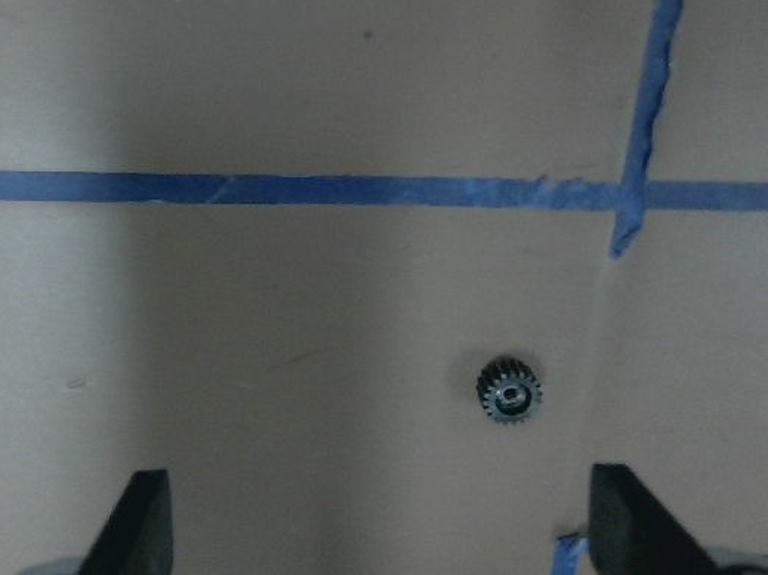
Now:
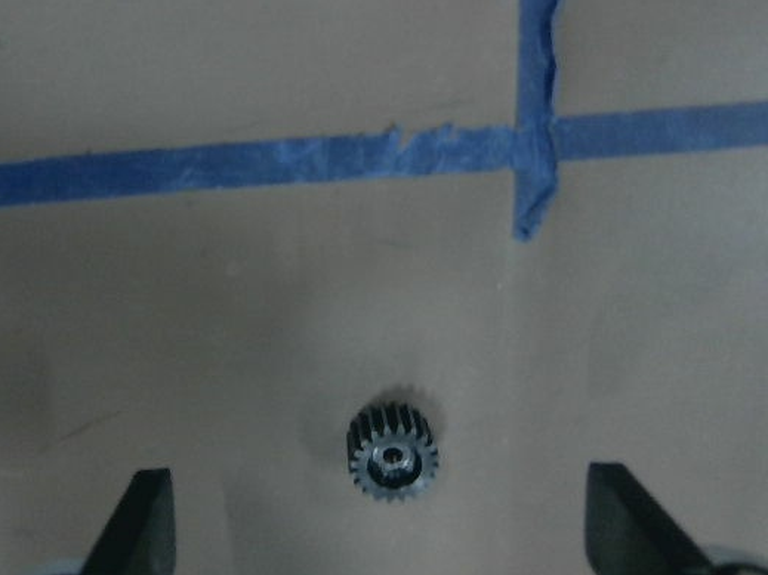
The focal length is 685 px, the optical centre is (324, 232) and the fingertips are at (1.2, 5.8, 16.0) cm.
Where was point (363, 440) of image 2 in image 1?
[495, 379]
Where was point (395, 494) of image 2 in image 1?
[510, 419]
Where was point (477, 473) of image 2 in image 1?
[562, 413]
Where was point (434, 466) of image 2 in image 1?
[538, 403]
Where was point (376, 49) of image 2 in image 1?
[539, 126]
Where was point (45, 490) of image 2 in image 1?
[263, 397]
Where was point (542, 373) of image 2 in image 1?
[614, 349]
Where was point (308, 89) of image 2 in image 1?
[492, 147]
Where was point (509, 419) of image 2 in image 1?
[589, 378]
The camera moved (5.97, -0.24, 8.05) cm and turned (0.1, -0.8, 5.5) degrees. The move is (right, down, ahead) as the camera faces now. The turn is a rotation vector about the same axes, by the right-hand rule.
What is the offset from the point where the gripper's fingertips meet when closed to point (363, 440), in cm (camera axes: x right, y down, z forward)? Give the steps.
Match in image 1: (495, 379)
Lens distortion: small
With the camera's turn undone = (495, 379) rotated by (-0.1, 0.8, -5.5) degrees = (519, 363)
Parallax in x = 519 - 363 = 156 px
Pixels from centre = 519 - 324 = 195 px
Depth = (focal length * move right - pixels from centre * move ahead) / parallax = (685 * 5.97 - 195 * 8.05) / 156 = (4089.45 - 1569.75) / 156 = 2519.7 / 156 = 16.2 cm
Right of the camera = (x - centre x) * depth / focal length = (363 - 324) * 16.2 / 685 = 0.9 cm
Down from the camera = (y - centre y) * depth / focal length = (440 - 232) * 16.2 / 685 = 4.9 cm
From the fingertips = (right, down, depth) - fingertips = (0.9, 4.9, 16.2) - (1.2, 5.8, 16.0) = (-0.3, -0.9, 0.2) cm
Would the fingertips close on that exact spot? yes
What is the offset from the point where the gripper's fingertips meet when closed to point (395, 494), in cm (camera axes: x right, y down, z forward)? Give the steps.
Match in image 1: (510, 419)
Lens distortion: small
With the camera's turn undone = (510, 419) rotated by (-0.1, 0.8, -5.5) degrees = (538, 402)
Parallax in x = 538 - 395 = 143 px
Pixels from centre = 538 - 324 = 214 px
Depth = (focal length * move right - pixels from centre * move ahead) / parallax = (685 * 5.97 - 214 * 8.05) / 143 = (4089.45 - 1722.7) / 143 = 2366.75 / 143 = 16.6 cm
Right of the camera = (x - centre x) * depth / focal length = (395 - 324) * 16.6 / 685 = 1.7 cm
Down from the camera = (y - centre y) * depth / focal length = (494 - 232) * 16.6 / 685 = 6.3 cm
From the fingertips = (right, down, depth) - fingertips = (1.7, 6.3, 16.6) - (1.2, 5.8, 16.0) = (0.5, 0.5, 0.6) cm
Would the fingertips close on that exact spot? yes
